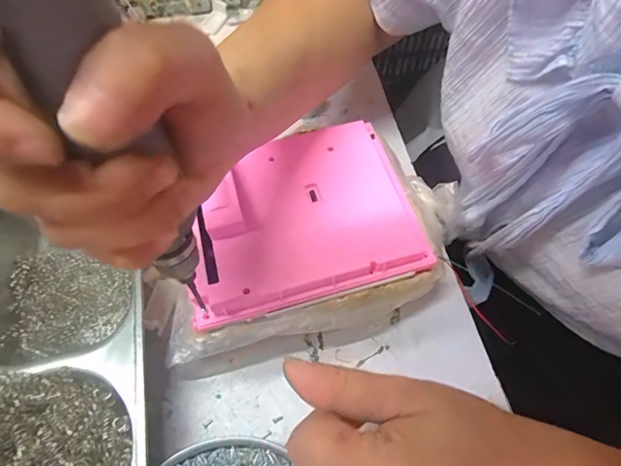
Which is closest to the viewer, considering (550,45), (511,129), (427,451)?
(427,451)

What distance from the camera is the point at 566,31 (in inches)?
7.79

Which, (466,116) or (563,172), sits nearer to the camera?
(563,172)

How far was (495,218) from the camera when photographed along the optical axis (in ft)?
0.94

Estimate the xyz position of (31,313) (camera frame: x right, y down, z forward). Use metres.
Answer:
(-0.197, 0.057, 0.283)

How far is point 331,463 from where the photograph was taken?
0.15 metres

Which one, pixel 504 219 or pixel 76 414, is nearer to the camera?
pixel 76 414

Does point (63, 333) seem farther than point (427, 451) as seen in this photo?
Yes

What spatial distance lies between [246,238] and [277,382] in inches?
3.97

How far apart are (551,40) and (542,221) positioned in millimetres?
96

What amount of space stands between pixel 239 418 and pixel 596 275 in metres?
0.23

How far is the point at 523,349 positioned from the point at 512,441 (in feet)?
0.90

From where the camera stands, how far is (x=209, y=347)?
0.25 metres

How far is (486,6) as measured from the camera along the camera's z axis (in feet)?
0.75

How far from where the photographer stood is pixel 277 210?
277mm

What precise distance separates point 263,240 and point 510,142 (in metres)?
0.17

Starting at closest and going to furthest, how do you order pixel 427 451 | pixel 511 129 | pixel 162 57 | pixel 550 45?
pixel 162 57, pixel 427 451, pixel 550 45, pixel 511 129

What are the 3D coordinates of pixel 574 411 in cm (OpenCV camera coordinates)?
(24.5, 16.6, 37.2)

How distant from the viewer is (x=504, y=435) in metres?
0.18

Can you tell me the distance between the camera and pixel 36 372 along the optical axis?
23.8cm

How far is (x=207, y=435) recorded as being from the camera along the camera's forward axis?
0.26 meters

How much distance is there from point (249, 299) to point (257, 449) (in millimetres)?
89

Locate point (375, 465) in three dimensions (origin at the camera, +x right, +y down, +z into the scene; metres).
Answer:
(0.023, 0.083, 0.144)
